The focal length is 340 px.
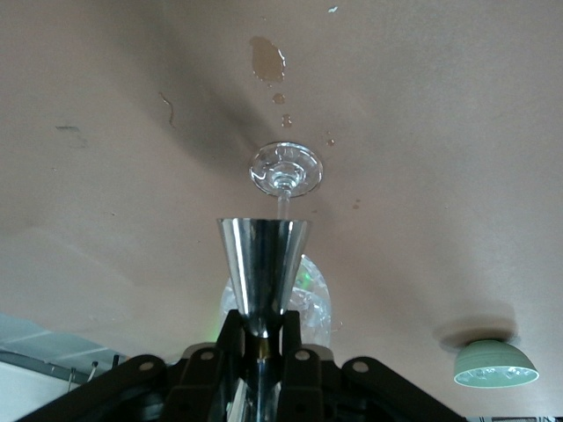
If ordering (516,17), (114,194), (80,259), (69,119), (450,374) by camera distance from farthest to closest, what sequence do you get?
(450,374), (80,259), (114,194), (69,119), (516,17)

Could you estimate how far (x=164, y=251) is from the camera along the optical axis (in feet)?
1.47

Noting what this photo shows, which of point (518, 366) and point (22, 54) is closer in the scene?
point (22, 54)

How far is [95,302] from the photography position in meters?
0.58

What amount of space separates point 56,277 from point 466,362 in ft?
2.29

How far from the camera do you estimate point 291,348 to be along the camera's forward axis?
0.411 feet

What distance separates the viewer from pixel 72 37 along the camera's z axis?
0.24 m

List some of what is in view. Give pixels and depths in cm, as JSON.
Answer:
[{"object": "metal jigger", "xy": [264, 272], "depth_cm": 13.1}]

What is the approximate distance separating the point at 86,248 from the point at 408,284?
0.44 m

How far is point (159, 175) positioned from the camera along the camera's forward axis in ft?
1.12

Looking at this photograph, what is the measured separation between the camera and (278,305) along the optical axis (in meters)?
0.14

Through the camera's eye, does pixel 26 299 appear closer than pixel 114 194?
No

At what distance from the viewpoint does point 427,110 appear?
0.883ft

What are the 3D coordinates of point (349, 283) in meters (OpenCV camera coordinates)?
(0.093, 0.098, 0.487)

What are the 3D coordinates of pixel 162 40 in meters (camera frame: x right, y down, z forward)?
(-0.086, -0.123, 0.238)

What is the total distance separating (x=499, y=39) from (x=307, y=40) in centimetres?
12.8

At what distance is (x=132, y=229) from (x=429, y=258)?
0.37m

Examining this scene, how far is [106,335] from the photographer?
0.71 m
